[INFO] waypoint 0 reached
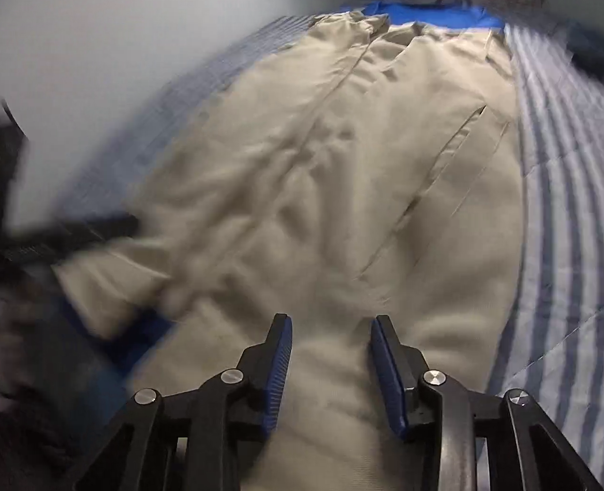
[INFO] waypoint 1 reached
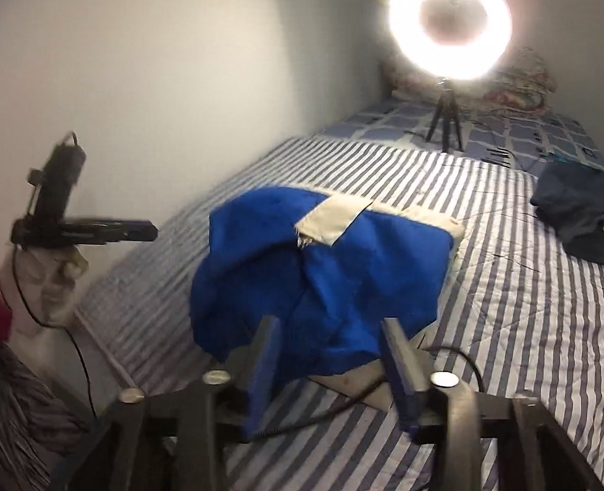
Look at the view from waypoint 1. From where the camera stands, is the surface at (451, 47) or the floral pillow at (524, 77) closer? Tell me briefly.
Looks like the surface at (451, 47).
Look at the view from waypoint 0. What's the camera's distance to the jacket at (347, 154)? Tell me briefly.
Estimated at 16.8 centimeters.
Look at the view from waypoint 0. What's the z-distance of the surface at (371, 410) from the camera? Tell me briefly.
Around 9.2 centimeters.
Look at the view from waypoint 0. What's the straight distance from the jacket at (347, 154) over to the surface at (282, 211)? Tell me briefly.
~5.3 centimeters
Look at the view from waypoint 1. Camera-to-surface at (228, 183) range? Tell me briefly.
67.5 centimeters or so.
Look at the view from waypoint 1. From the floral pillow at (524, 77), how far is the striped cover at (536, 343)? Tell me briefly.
That's roughly 107.7 centimeters.
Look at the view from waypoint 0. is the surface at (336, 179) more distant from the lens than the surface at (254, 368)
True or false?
true
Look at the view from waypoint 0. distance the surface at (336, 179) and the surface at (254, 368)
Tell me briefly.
~11.0 centimeters
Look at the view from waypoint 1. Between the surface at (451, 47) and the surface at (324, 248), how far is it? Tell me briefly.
About 57.3 centimeters.
